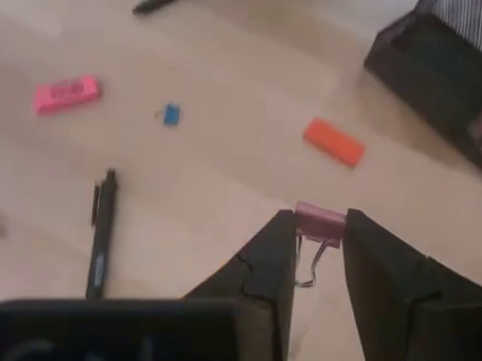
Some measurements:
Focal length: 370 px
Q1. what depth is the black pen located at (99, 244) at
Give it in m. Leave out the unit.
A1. 0.247

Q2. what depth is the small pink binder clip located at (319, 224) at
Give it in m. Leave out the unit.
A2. 0.104

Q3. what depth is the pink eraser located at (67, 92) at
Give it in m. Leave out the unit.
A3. 0.293

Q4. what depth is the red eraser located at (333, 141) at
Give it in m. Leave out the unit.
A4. 0.303

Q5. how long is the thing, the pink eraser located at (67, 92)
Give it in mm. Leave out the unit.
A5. 52

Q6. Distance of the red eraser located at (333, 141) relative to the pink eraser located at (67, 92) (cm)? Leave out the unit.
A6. 22.0

